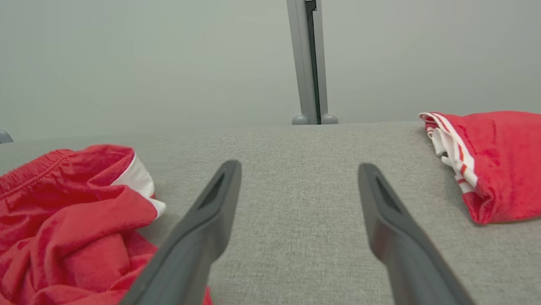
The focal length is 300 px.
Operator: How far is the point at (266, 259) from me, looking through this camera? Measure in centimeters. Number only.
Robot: 21.3
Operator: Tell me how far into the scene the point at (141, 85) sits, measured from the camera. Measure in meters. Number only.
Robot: 0.771
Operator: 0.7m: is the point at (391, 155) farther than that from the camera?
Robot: No
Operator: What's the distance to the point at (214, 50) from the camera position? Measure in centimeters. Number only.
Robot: 67.3
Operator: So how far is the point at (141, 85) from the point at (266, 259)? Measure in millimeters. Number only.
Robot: 685
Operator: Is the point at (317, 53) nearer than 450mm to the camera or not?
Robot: No
